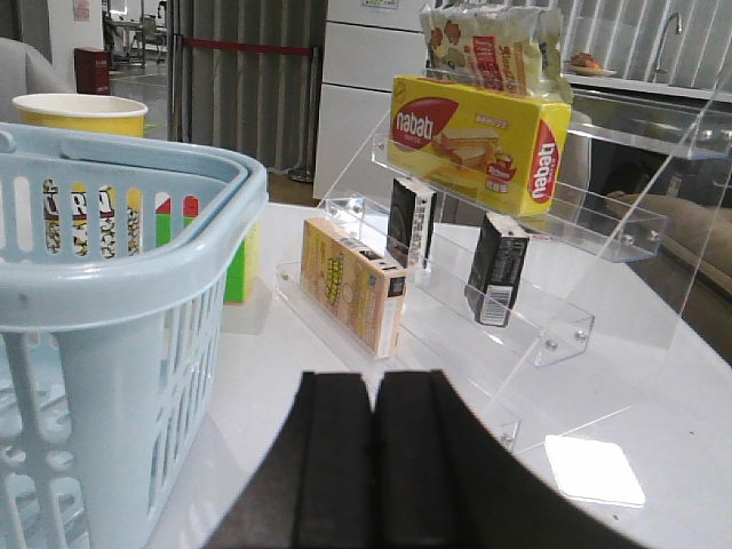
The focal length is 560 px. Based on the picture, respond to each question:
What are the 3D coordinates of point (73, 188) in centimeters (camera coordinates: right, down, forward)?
(-19.7, -5.0, 38.7)

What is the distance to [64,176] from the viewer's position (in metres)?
0.384

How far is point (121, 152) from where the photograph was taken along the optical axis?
0.382 m

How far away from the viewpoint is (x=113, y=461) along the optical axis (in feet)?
0.815

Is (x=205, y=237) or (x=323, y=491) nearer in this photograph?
(x=323, y=491)

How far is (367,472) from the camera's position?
85 mm

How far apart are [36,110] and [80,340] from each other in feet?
1.284

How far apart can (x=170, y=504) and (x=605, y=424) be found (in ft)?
1.095

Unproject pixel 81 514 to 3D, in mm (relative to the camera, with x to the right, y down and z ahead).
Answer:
(-128, 116, 260)

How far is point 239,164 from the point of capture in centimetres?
37.2

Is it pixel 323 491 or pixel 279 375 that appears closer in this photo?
pixel 323 491

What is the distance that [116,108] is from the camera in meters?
0.593

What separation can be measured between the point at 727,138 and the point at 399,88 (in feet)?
0.956

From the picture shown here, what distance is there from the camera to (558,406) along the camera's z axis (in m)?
0.476

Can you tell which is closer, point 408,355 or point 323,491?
point 323,491

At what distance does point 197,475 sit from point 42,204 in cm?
21.1

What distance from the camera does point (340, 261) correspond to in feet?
1.740

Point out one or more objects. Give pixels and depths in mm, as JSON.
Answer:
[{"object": "yellow nabati box", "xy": [482, 136], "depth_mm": 482}]
